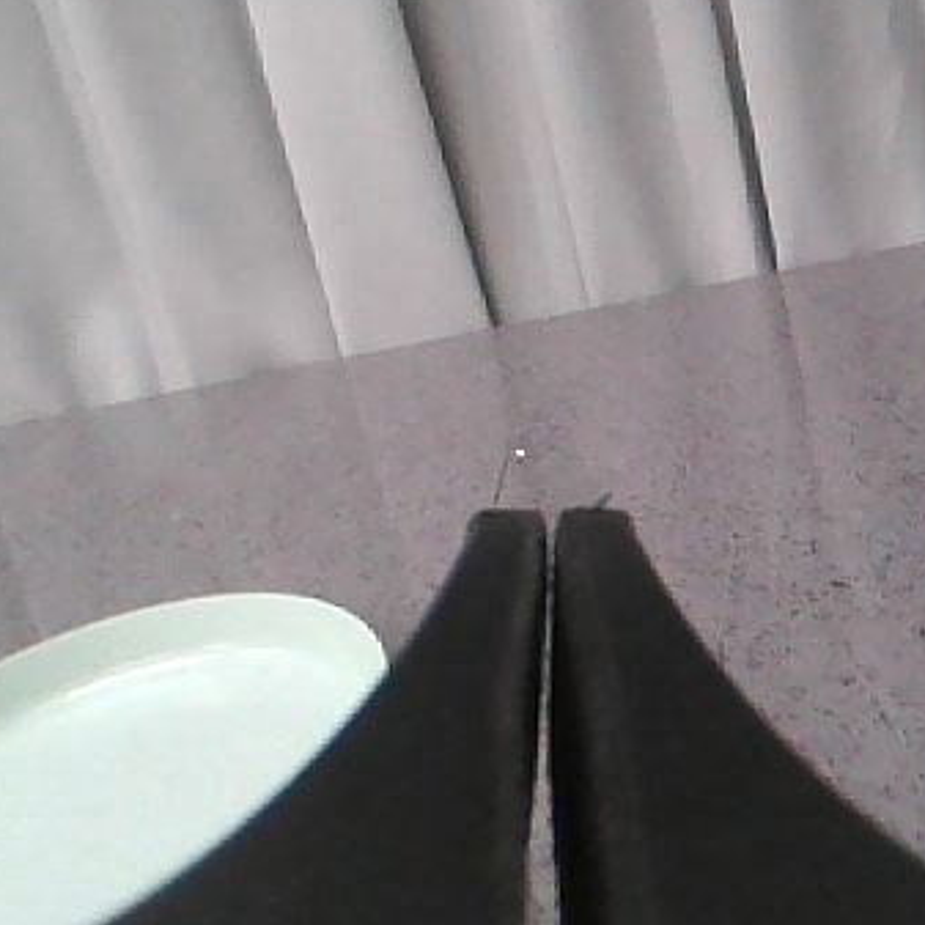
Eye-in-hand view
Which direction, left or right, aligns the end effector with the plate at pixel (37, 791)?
Hmm, left.
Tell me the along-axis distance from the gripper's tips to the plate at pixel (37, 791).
Still 22.9 centimeters.
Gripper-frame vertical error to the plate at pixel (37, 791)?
You'd move 22.7 centimeters down.
